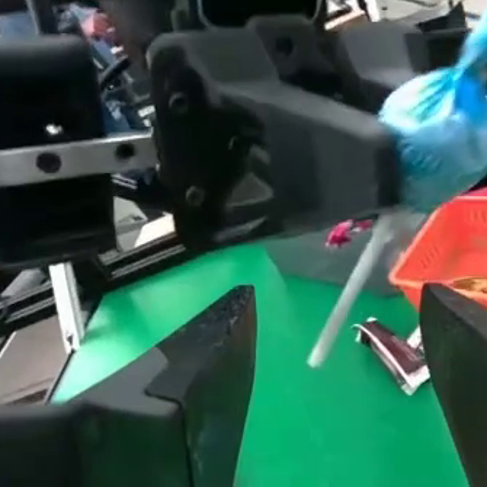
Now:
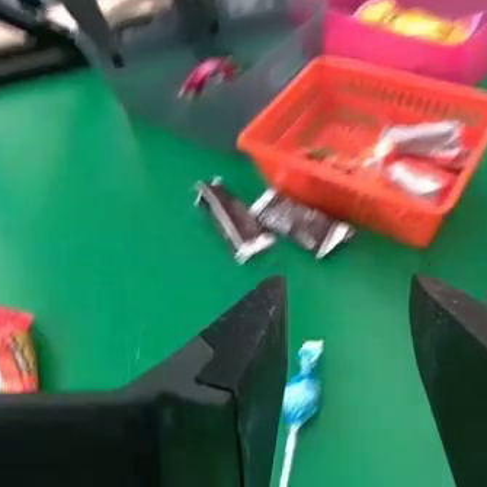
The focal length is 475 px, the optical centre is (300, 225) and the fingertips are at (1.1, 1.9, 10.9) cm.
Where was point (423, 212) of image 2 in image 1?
out of view
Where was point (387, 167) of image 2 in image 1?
out of view
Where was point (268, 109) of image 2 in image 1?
[410, 249]
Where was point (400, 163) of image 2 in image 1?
out of view
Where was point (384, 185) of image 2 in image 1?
out of view
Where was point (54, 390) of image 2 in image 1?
out of view
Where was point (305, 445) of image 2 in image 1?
out of view
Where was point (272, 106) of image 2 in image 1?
[413, 246]
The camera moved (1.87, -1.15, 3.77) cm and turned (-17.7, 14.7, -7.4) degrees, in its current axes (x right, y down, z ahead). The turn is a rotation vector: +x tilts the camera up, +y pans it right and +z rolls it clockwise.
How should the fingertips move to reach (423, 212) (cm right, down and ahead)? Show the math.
Match in image 1: out of view, so can't triangulate
Depth by eye ≈ 26.9 cm
Right of the camera = (x - centre x) · depth / focal length = (423 - 300) · 26.9 / 475 = 7.0 cm
Down from the camera = (y - centre y) · depth / focal length = (212 - 225) · 26.9 / 475 = -0.7 cm
From the fingertips = (right, down, depth) - fingertips = (7.0, -0.7, 26.9) - (1.1, 1.9, 10.9) = (5.9, -2.6, 16.0) cm
Between the fingers? no
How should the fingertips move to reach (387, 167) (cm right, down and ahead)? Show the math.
Match in image 1: out of view, so can't triangulate
Depth by eye ≈ 33.2 cm
Right of the camera = (x - centre x) · depth / focal length = (387 - 300) · 33.2 / 475 = 6.1 cm
Down from the camera = (y - centre y) · depth / focal length = (167 - 225) · 33.2 / 475 = -4.1 cm
From the fingertips = (right, down, depth) - fingertips = (6.1, -4.1, 33.2) - (1.1, 1.9, 10.9) = (5.0, -6.0, 22.3) cm
Between the fingers? no
